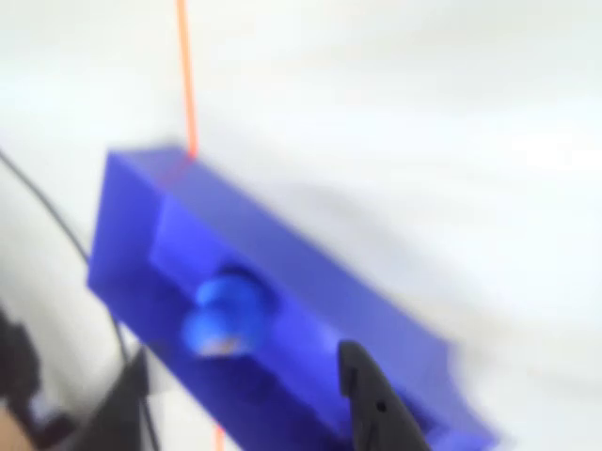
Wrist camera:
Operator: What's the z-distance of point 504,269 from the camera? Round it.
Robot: Approximately 16 cm.
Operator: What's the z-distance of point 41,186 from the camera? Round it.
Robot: Approximately 37 cm.
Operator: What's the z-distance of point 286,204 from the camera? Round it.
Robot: Approximately 22 cm.
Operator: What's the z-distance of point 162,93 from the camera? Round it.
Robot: Approximately 26 cm.
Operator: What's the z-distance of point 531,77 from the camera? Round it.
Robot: Approximately 15 cm.
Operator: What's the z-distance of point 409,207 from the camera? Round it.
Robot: Approximately 18 cm.
